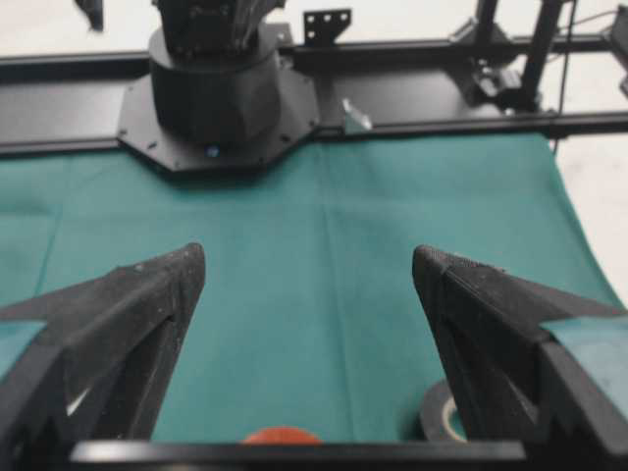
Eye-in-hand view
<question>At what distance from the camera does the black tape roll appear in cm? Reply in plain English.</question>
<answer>The depth of the black tape roll is 41.4 centimetres.</answer>
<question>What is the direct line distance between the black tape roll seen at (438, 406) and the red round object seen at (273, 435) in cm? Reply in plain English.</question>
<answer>The real-world distance between the black tape roll seen at (438, 406) and the red round object seen at (273, 435) is approximately 11.1 centimetres.</answer>
